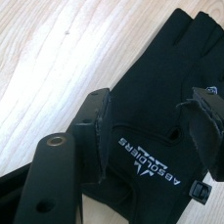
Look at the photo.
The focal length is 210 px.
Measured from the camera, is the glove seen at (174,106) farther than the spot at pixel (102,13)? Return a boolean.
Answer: False
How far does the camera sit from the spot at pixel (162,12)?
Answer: 22.0 cm.
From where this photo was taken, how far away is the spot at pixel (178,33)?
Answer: 18.9 cm.
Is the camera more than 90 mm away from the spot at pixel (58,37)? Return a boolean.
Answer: True
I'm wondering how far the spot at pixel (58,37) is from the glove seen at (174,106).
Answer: 12.9 cm.
